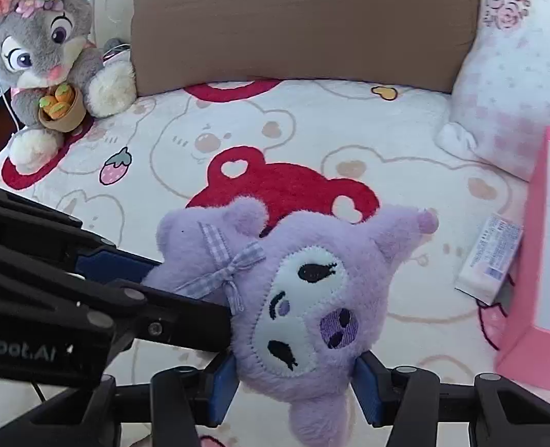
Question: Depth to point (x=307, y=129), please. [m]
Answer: 0.465 m.

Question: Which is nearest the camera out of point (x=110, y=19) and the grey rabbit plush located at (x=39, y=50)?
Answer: The grey rabbit plush located at (x=39, y=50).

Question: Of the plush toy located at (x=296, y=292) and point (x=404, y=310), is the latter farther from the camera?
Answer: Yep.

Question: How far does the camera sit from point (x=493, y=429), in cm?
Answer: 5.8 cm.

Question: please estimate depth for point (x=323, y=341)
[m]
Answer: 0.111 m.

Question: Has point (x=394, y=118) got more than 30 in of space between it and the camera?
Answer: Nope.

